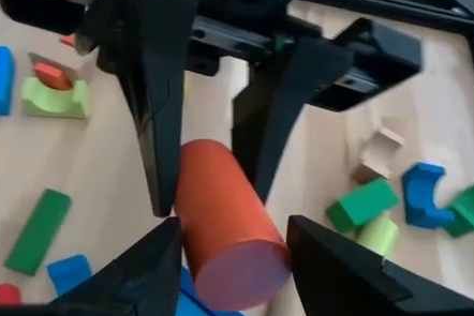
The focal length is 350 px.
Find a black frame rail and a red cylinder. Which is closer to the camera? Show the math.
Black frame rail: pixel (445, 8), depth ≈ 52.1 cm
Red cylinder: pixel (237, 253), depth ≈ 9.2 cm
Compare the depths: 9.2 < 52.1
Answer: red cylinder
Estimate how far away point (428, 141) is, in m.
0.415
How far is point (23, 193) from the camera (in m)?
0.331
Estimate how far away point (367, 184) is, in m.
0.341
